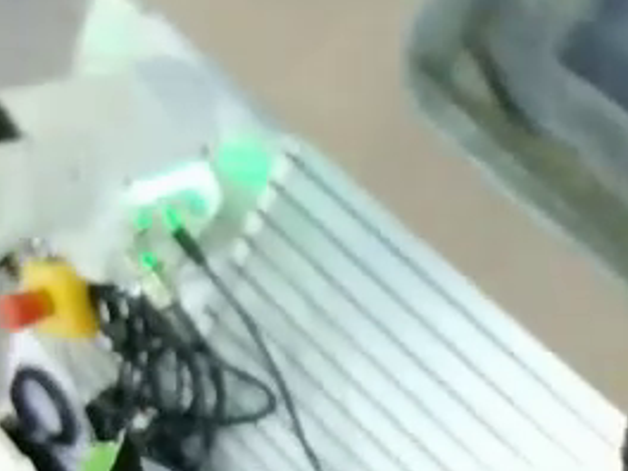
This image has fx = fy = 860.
In this image, the depth of the point at (579, 124) is roughly 36.1 cm.
In this image, the point at (51, 274) is behind the point at (396, 460) by roughly 14.2 cm.
Measured point to point, the point at (272, 312) and the point at (86, 241) are 16.1 cm apart.
The estimated depth of the point at (291, 353) from the camera is 70.9 cm.
